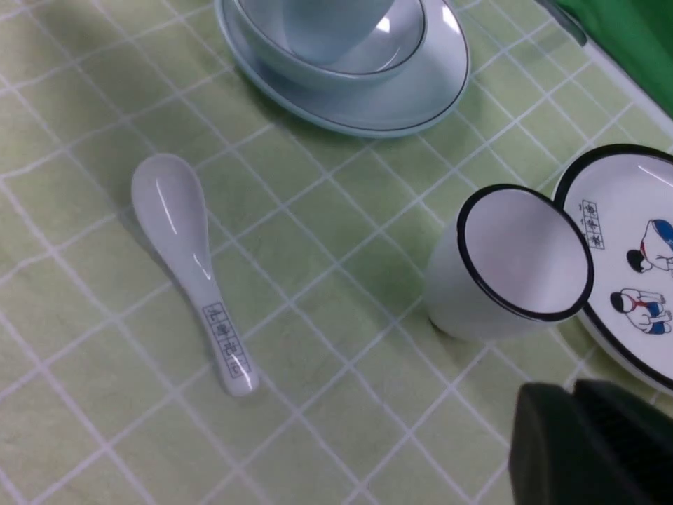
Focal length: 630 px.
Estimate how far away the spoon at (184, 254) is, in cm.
34.6
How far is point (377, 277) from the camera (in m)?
0.391
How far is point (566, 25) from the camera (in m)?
0.558
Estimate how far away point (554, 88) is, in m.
0.519
